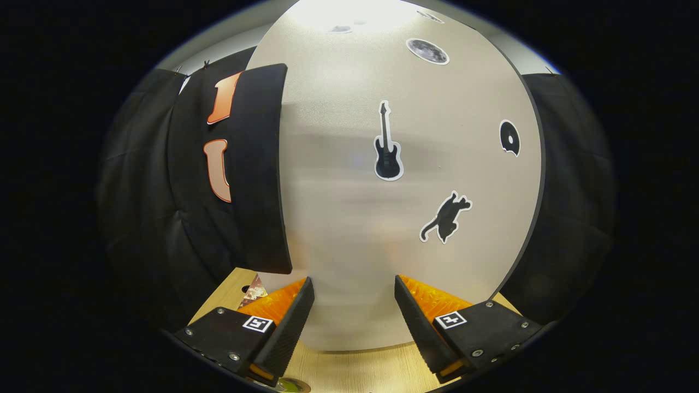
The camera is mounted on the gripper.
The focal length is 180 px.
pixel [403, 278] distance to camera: 13.2cm
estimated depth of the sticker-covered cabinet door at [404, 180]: 12.7cm
